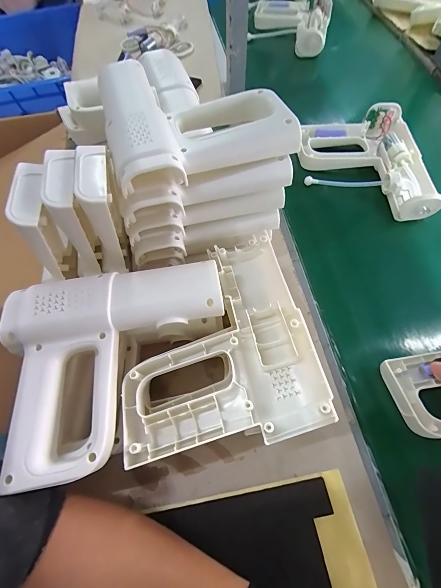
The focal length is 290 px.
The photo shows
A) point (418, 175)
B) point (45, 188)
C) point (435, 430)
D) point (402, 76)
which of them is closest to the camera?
point (45, 188)

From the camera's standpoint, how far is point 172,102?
41.4 centimetres

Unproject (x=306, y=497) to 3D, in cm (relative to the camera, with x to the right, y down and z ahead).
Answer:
(8.4, 19.7, 28.4)

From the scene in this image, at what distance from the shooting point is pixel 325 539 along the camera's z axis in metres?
0.271

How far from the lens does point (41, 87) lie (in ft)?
2.466

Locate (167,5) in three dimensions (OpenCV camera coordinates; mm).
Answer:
(-145, -785, 790)

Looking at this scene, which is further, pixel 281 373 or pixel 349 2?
pixel 349 2

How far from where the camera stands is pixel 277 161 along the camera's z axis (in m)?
0.295

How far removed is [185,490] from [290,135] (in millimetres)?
373

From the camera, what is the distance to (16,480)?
0.222m

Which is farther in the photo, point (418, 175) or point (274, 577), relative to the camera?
point (418, 175)

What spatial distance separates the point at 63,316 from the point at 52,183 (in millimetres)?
118

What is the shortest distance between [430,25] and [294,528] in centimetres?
95.1

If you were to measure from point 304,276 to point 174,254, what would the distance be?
0.591 feet

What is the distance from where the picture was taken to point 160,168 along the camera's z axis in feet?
0.840

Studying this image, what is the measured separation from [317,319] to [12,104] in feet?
3.211

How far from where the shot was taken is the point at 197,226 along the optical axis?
342 mm

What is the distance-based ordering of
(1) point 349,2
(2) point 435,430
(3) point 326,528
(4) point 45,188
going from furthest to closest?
(1) point 349,2, (2) point 435,430, (3) point 326,528, (4) point 45,188

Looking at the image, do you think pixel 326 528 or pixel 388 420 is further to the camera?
pixel 388 420

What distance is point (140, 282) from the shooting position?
295 millimetres

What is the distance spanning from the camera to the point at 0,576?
0.673 ft

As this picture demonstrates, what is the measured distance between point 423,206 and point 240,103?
11.71 inches

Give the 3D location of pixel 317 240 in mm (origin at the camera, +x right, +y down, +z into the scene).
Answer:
(147, -81, 445)
